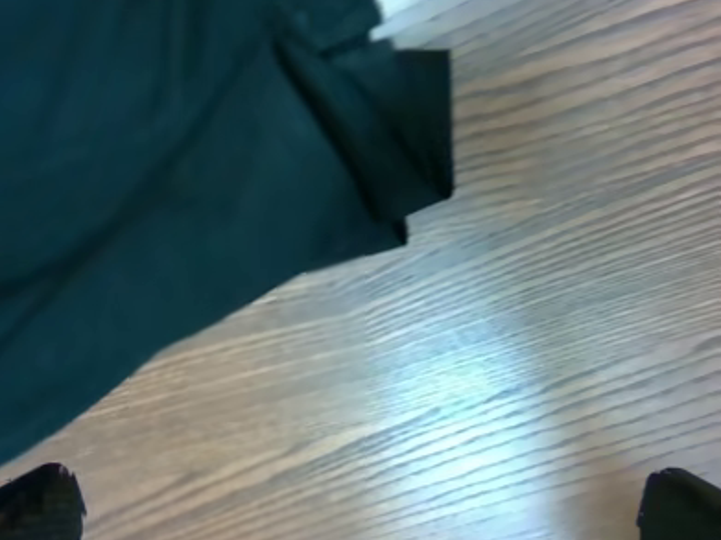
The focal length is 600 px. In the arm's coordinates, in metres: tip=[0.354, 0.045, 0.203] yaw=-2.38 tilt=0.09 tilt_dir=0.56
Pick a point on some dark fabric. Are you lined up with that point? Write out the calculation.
Dark fabric: pixel (100, 135)
Where the gripper would land: (401, 178)
Error right in the image: about -0.150 m
Error up in the image: about 0.018 m
Image right, in the arm's axes = (cos(yaw), sin(yaw)) = (cos(-2.38), sin(-2.38)) = (-0.724, -0.690)
Image up, in the arm's axes = (-sin(yaw), cos(yaw)) = (0.690, -0.724)
Move = error right * image right + error up * image up = -0.150 * (-0.724, -0.690) + 0.018 * (0.690, -0.724) = (0.121, 0.090) m
Target = tip + move = (0.354, 0.045) + (0.121, 0.090) = (0.475, 0.135) m
Length of the move = sqrt(0.121^2 + 0.090^2) = 0.151 m
Lined up (within 0.02 m)? 0.151 >= 0.02, so no
